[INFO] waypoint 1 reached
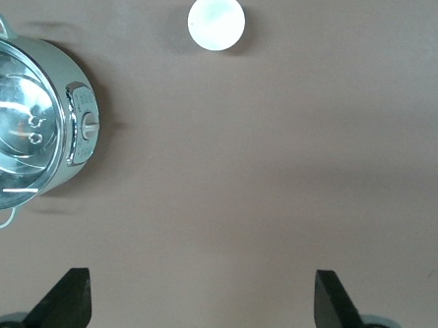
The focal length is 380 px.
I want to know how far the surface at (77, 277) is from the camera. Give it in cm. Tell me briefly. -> 14.5 centimetres from the camera.
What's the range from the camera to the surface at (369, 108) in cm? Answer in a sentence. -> I'd estimate 60.6 centimetres.
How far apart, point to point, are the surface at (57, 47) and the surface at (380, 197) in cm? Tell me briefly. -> Straight line: 59.0 centimetres.
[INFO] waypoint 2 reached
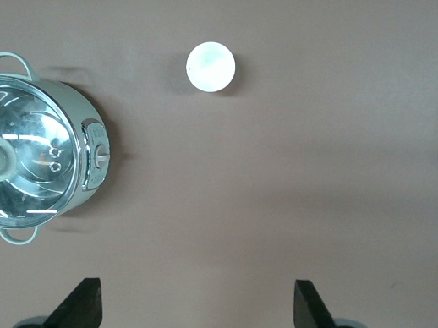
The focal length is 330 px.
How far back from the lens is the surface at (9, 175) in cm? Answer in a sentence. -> I'd say 48.6 centimetres.
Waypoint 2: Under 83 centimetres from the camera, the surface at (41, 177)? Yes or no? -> Yes.
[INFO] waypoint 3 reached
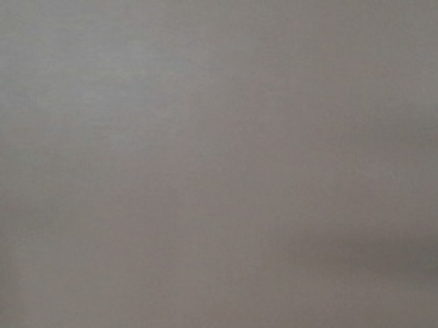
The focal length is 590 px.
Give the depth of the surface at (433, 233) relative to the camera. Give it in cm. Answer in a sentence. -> It's about 46.8 centimetres away.
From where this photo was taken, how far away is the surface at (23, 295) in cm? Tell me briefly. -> 51.0 centimetres or so.
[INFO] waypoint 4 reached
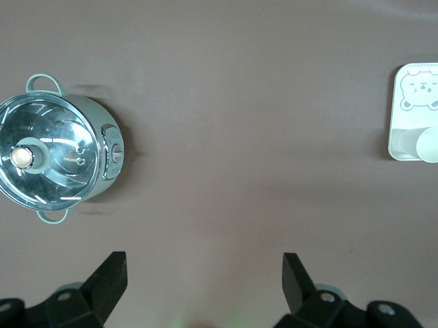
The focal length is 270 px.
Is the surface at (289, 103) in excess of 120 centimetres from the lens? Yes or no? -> No.
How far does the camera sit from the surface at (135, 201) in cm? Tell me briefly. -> Close to 68.1 centimetres.
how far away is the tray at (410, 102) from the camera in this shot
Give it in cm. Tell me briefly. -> Depth: 61.2 centimetres.
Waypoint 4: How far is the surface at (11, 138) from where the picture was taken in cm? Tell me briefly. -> Approximately 53.8 centimetres.
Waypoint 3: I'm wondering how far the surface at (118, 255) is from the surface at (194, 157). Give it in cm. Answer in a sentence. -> I'd say 10.7 centimetres.
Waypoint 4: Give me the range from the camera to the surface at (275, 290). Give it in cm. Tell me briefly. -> Approximately 71.0 centimetres.
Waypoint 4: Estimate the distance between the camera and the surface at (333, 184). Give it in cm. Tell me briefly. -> Looks like 65.4 centimetres.
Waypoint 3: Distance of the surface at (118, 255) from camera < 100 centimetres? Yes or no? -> Yes.
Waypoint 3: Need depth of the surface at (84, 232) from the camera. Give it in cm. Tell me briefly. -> Roughly 49.9 centimetres from the viewpoint.
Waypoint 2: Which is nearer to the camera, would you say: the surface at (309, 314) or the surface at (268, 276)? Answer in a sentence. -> Pretty sure it's the surface at (309, 314).
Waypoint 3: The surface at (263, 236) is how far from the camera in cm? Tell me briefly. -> Roughly 48.3 centimetres.
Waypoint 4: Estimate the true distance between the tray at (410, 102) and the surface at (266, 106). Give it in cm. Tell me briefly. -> approx 33.3 centimetres
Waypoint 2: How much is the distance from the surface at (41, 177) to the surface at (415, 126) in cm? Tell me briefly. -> Estimated: 68.9 centimetres.
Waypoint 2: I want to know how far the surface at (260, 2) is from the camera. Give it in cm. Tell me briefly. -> 58.4 centimetres or so.
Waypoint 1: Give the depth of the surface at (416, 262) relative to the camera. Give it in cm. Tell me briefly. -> Approximately 66.3 centimetres.
